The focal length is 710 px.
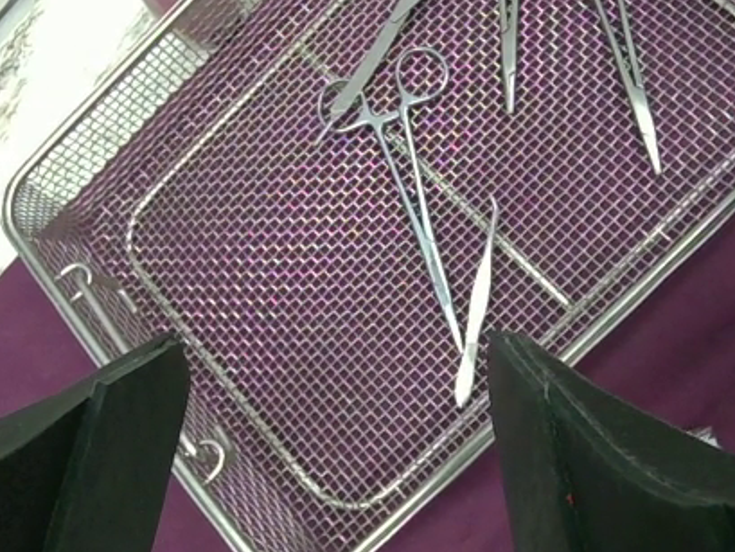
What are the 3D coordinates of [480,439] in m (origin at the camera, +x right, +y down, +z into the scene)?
(0.046, 0.066, 0.288)

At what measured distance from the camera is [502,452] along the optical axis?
0.455 feet

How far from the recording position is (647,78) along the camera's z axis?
33.3 centimetres

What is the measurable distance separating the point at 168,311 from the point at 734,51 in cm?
31.3

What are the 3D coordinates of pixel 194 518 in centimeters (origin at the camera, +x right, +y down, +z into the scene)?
(-8.8, 12.3, 36.1)

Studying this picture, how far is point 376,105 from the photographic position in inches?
14.54

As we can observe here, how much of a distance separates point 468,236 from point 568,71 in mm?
95

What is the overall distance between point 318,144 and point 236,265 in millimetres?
79

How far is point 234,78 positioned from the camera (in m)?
0.400

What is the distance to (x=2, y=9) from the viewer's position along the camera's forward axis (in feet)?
1.519

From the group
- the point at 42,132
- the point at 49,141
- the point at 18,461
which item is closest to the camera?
the point at 18,461

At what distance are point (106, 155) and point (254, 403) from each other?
163 mm

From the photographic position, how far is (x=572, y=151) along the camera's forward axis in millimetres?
342

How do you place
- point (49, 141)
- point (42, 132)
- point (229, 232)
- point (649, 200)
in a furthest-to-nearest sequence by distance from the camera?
point (42, 132) → point (229, 232) → point (49, 141) → point (649, 200)

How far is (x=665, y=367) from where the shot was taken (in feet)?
1.027

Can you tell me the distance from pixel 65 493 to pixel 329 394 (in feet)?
0.866

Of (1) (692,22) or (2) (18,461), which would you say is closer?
(2) (18,461)

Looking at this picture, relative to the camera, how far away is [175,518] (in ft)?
1.191

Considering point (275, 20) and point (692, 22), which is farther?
point (275, 20)

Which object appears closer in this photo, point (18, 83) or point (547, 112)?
point (547, 112)

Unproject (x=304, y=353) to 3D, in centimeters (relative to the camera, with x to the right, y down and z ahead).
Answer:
(-3.2, 3.9, 36.0)

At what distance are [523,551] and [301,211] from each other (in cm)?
27.6

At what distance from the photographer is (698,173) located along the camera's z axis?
0.324 meters
